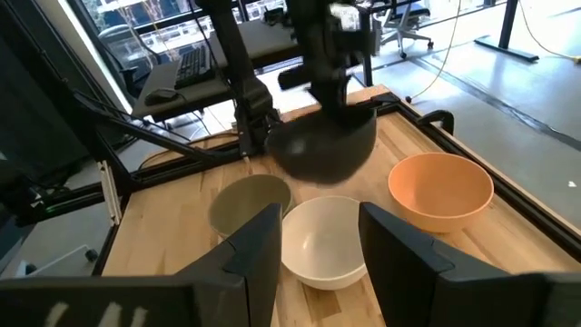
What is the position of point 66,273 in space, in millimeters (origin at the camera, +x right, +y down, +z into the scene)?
(-1338, 640, 1701)

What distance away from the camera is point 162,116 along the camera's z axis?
1.041 meters

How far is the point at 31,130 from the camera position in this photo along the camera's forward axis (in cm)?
242.7

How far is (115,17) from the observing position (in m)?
3.069

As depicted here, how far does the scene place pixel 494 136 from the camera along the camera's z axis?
191.8 centimetres

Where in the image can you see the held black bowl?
(322, 149)

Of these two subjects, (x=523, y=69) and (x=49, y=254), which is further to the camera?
(x=523, y=69)

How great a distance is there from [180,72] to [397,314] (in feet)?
4.324

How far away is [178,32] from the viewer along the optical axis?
3272 millimetres

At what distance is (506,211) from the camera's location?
47.7 centimetres

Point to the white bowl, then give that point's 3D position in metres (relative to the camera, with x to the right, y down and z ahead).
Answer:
(322, 241), at (0.044, 0.126, 0.485)

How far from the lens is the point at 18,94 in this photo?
229.0 cm

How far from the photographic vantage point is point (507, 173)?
1.645m

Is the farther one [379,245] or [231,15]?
[231,15]

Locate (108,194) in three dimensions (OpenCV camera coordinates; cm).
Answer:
(-43.8, 7.2, 68.3)

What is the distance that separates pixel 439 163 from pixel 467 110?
2.053 metres

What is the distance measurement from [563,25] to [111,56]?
4704 millimetres

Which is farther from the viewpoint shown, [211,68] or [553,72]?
[553,72]

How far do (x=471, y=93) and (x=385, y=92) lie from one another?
198.5cm
